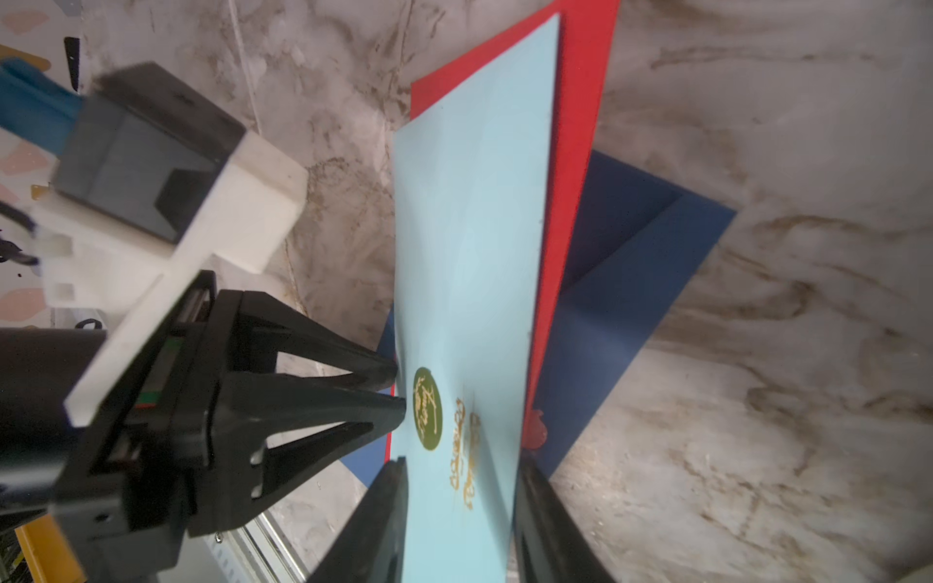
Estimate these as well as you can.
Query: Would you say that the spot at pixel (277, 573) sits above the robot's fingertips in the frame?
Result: no
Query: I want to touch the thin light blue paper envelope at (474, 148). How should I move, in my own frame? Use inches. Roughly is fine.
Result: right by 0 in / up by 3 in / forward by 1 in
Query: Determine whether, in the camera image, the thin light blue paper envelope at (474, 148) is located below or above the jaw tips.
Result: above
